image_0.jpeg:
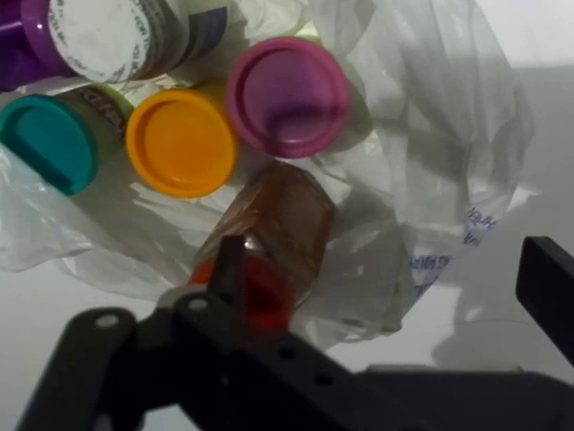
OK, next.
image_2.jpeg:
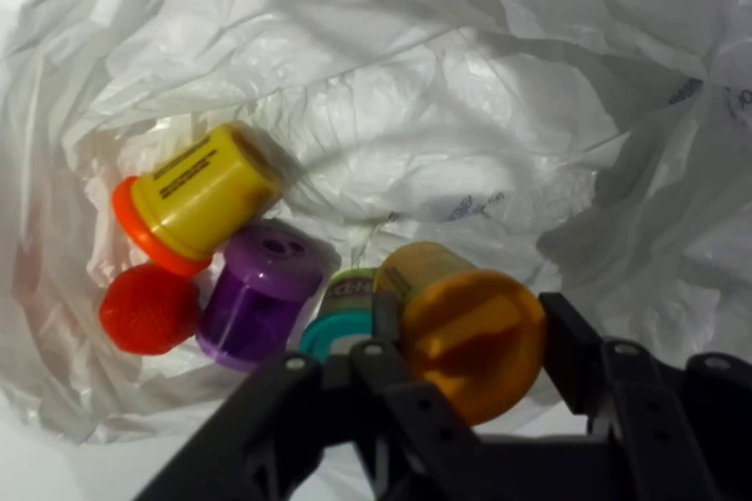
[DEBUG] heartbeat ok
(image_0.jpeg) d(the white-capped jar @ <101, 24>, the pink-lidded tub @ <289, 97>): 7.6 cm.
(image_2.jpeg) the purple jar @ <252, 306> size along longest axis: 7.1 cm.
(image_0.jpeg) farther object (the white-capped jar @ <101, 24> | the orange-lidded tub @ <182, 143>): The orange-lidded tub.
